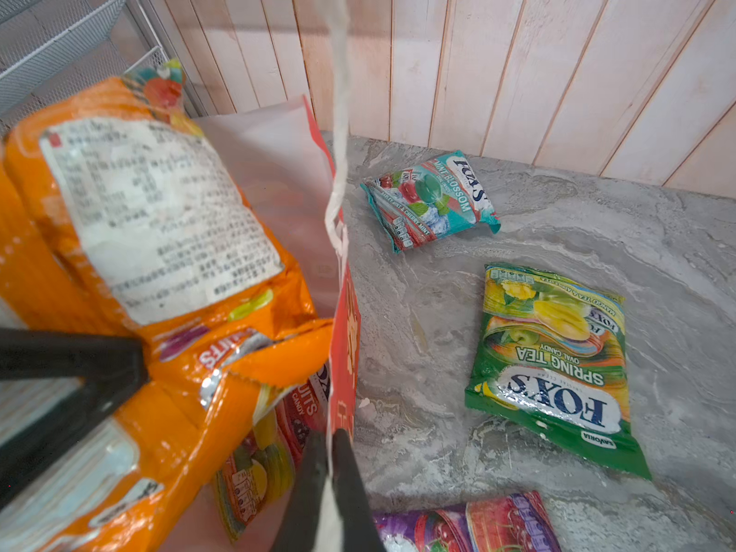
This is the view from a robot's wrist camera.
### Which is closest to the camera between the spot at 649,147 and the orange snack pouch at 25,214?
The orange snack pouch at 25,214.

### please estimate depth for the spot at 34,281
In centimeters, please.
Roughly 7.0 cm.

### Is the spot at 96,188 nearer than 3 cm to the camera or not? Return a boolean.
False

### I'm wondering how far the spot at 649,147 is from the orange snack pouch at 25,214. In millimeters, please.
Roughly 547 mm.

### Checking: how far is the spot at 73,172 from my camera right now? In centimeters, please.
Roughly 6.9 cm.

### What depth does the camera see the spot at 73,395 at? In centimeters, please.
Roughly 7.2 cm.

